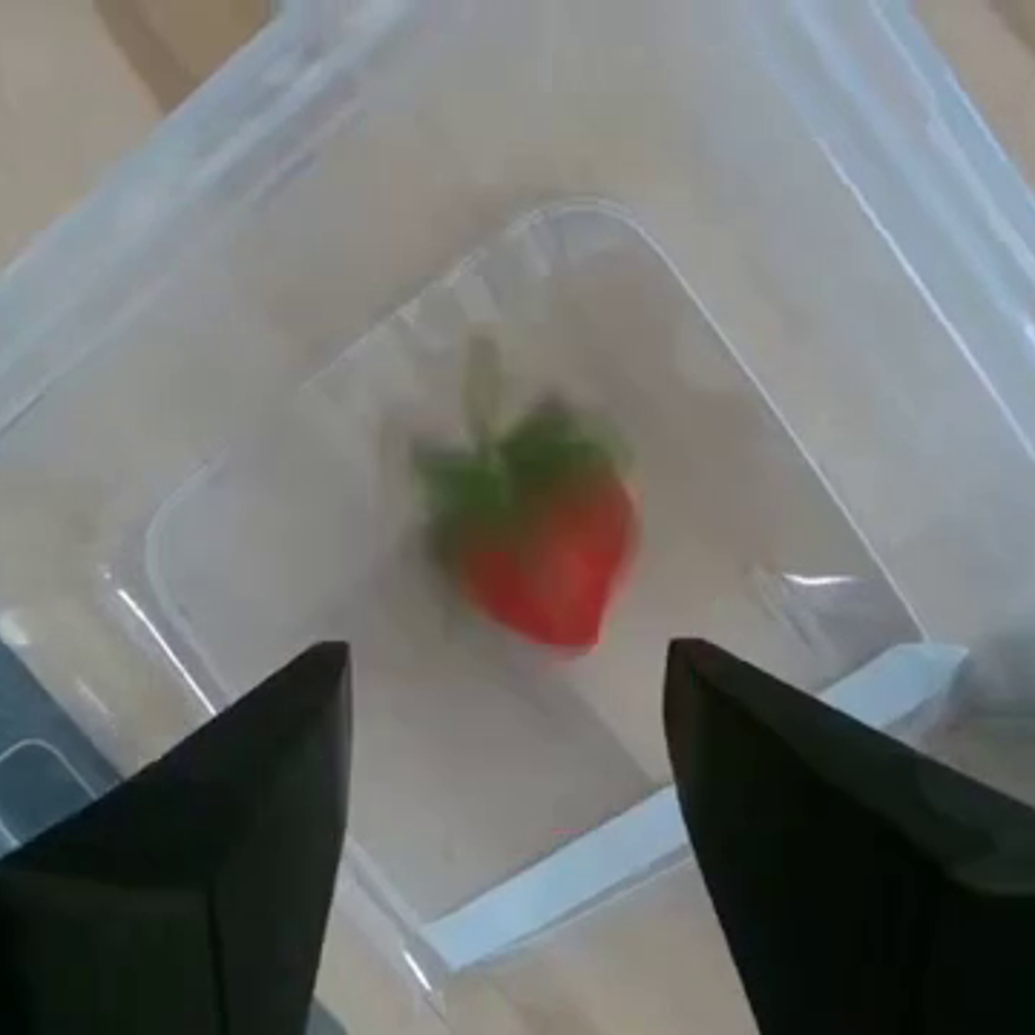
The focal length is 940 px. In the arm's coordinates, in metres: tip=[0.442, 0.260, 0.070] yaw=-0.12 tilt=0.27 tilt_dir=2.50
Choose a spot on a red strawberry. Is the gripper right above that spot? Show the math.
Red strawberry: pixel (533, 513)
Where the gripper would land: (578, 537)
Gap right in the picture ≈ -0.008 m
Gap up in the picture ≈ 0.004 m
Picture right, in the arm's axes = (cos(yaw), sin(yaw)) = (cos(-0.12), sin(-0.12)) = (0.993, -0.120)
Picture up, in the arm's axes = (-sin(yaw), cos(yaw)) = (0.120, 0.993)
Move = gap right × picture right + gap up × picture up = -0.008 × (0.993, -0.120) + 0.004 × (0.120, 0.993) = (-0.007, 0.005) m
Goal = tip + move = (0.442, 0.260) + (-0.007, 0.005) = (0.435, 0.265) m
Distance to move = √((-0.007)² + 0.005²) = 0.009 m
Lined up (within 0.02 m)? 0.009 < 0.02, so yes
